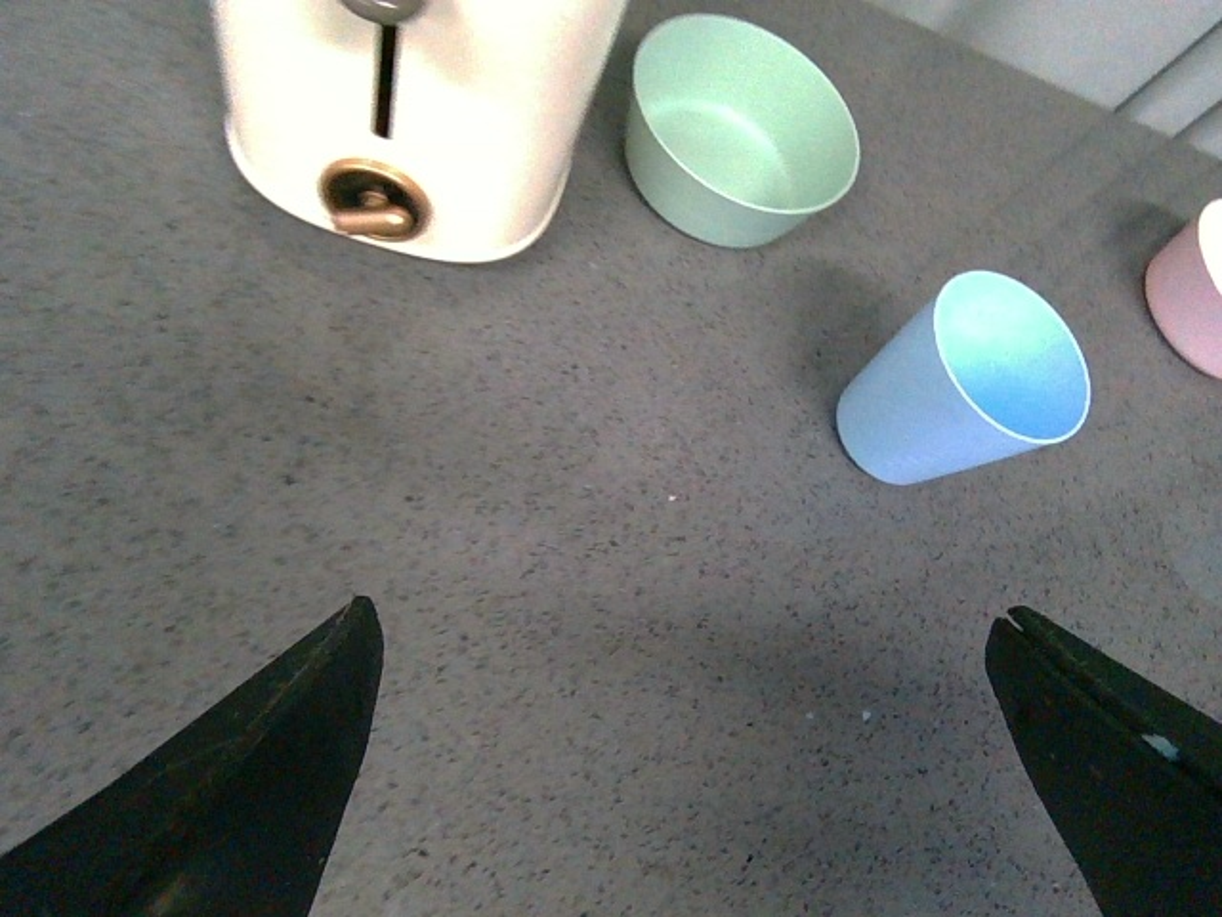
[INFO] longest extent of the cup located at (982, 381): 10.0 cm
